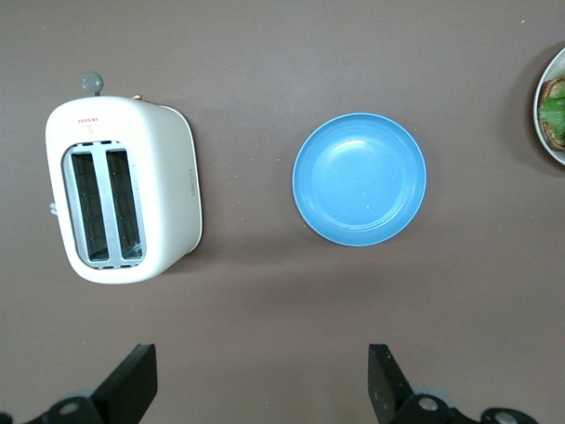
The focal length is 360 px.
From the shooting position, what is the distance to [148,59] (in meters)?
0.544

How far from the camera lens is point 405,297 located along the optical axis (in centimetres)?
58.3

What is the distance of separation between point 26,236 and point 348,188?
1.772 ft

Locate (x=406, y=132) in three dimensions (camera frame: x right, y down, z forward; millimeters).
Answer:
(179, -115, 518)

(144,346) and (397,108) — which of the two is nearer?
(144,346)

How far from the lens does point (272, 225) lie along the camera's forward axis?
57.6 centimetres

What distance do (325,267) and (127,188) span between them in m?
0.318

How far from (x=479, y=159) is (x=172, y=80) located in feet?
1.576

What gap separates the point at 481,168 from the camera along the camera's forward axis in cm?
54.2

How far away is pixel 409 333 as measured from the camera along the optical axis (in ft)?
1.948

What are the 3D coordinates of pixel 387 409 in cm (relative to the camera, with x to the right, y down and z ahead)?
(3.6, 6.7, 12.0)

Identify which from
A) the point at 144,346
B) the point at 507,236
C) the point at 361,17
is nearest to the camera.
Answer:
the point at 144,346

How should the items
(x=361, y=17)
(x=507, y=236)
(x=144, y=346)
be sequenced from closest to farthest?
1. (x=144, y=346)
2. (x=361, y=17)
3. (x=507, y=236)

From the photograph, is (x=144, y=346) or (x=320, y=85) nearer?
(x=144, y=346)

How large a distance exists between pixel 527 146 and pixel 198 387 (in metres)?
0.667

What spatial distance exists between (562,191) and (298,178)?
40.4cm

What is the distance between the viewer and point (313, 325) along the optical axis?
1.972ft

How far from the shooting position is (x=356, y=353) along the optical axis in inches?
23.83

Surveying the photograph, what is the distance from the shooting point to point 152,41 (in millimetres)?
540

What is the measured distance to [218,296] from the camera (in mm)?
602

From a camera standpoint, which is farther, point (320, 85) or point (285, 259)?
point (285, 259)

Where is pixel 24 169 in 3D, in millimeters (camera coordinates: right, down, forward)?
(-419, -69, 584)

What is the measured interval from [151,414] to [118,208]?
0.436m
